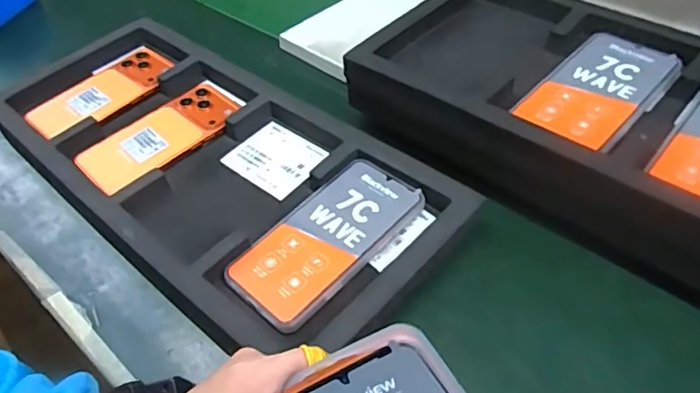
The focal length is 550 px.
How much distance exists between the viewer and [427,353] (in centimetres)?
24.4

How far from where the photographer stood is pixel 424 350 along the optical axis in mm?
243

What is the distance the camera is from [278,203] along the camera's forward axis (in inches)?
19.06

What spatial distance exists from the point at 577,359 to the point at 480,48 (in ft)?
0.991

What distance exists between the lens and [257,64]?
2.130 feet

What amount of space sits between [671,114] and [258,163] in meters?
0.353

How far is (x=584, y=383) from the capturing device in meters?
0.381

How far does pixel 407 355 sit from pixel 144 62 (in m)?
0.516

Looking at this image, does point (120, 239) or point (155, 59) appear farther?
point (155, 59)

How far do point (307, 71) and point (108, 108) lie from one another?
8.74 inches

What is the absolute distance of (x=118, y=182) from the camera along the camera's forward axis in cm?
48.8

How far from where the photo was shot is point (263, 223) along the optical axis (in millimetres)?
463

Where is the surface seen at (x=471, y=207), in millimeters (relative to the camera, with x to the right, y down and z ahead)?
(95, 9, 448)

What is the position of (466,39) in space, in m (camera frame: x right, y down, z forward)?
(0.114, -0.157, 0.564)

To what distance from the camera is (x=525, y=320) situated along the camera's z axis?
1.356 ft

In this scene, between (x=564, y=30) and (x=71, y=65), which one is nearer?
(x=564, y=30)

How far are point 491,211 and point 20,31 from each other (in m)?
0.668

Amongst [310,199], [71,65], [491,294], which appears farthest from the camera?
[71,65]

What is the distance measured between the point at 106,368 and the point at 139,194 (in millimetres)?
154

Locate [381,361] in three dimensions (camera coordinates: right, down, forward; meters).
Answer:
(0.013, 0.073, 0.244)

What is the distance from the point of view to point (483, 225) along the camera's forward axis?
0.476 m

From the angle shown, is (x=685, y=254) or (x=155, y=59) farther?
(x=155, y=59)

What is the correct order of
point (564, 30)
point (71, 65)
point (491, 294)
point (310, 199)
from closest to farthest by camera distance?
point (491, 294), point (310, 199), point (564, 30), point (71, 65)
